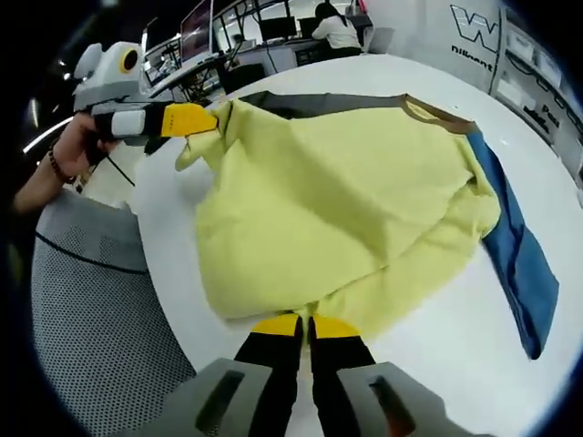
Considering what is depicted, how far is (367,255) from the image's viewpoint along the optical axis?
0.119 metres

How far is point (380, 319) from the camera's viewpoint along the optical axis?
0.352ft

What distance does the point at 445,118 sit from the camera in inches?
8.17

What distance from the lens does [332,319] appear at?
0.100m

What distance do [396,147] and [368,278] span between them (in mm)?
156

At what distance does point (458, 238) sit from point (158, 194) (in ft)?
1.148

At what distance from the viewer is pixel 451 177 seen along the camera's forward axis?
14.8 centimetres

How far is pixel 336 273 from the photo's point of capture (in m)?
0.117

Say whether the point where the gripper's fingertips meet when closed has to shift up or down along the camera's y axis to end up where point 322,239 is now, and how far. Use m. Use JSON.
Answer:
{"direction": "up", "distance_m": 0.047}

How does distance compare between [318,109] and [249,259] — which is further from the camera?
[318,109]

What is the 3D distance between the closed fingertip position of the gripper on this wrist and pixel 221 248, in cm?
8.1

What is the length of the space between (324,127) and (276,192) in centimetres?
13.9

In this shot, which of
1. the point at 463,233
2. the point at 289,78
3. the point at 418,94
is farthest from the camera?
the point at 289,78

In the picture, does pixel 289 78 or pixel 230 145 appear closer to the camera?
pixel 230 145

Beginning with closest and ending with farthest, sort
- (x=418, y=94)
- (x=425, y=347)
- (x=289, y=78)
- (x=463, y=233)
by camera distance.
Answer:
(x=425, y=347)
(x=463, y=233)
(x=418, y=94)
(x=289, y=78)

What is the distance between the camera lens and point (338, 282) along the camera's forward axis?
0.377ft

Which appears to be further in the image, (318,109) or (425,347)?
(318,109)

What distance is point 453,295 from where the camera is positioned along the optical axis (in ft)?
0.350

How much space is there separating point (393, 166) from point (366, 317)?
0.141 m

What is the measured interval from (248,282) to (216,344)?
0.058 m

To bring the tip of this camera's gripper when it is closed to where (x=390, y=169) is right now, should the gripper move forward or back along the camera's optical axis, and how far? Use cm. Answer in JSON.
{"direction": "forward", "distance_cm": 3.6}

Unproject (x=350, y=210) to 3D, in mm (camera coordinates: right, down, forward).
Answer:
(31, -11, 123)

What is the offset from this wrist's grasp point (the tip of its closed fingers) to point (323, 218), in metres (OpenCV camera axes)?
(0.003, -0.061, 0.003)

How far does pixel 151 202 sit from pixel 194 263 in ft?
0.486

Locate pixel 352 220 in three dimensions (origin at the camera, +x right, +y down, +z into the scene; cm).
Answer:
(3.2, -0.5, 12.3)

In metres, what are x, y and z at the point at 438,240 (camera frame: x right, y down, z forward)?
(0.101, 0.010, 0.117)

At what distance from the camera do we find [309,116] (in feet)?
0.800
